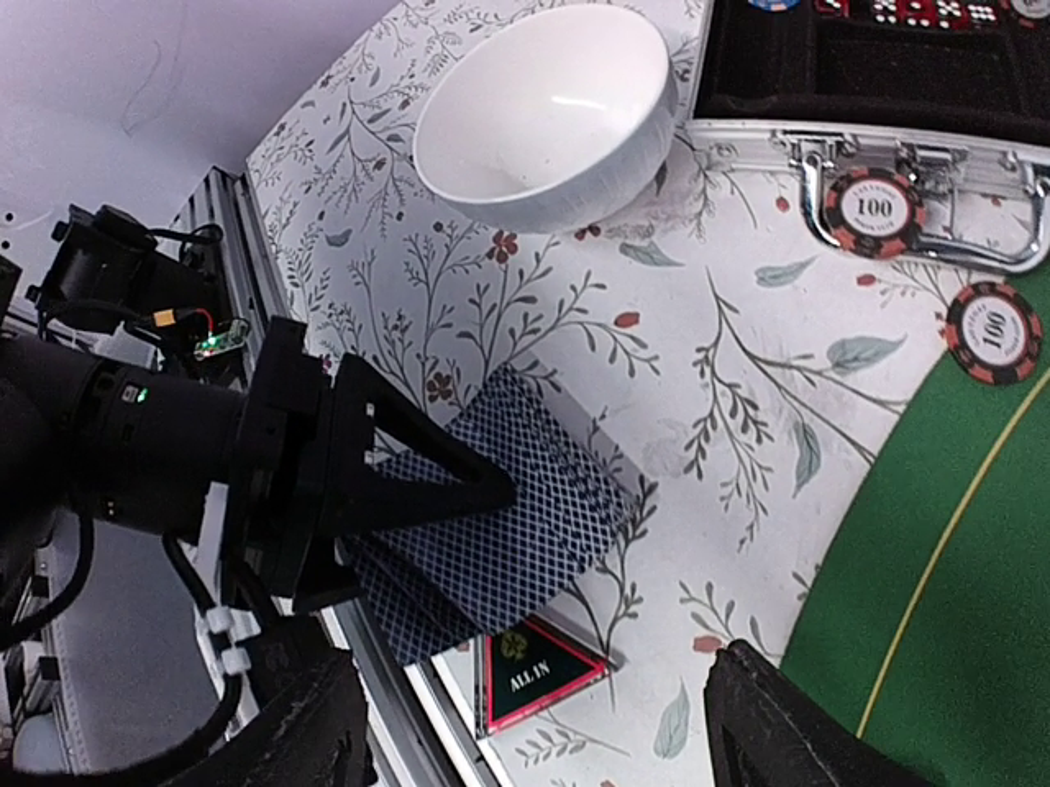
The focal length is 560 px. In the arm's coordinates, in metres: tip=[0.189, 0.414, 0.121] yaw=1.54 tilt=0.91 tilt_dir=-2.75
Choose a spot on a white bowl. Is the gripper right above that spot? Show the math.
White bowl: pixel (545, 130)
Going straight down, the gripper lands at: (679, 628)
Offset right in the image ≈ -0.035 m
Offset up in the image ≈ 0.233 m
Image right, in the arm's axes = (cos(yaw), sin(yaw)) = (cos(1.54), sin(1.54)) = (0.031, 1.000)
Image up, in the arm's axes = (-sin(yaw), cos(yaw)) = (-1.000, 0.031)
Move = offset right × image right + offset up × image up = -0.035 × (0.031, 1.000) + 0.233 × (-1.000, 0.031) = (-0.234, -0.028) m
Target = tip + move = (0.189, 0.414) + (-0.234, -0.028) = (-0.045, 0.386) m
Distance to move = √((-0.234)² + (-0.028)²) = 0.236 m
Lined up (within 0.02 m)? 0.236 ≥ 0.02, so no
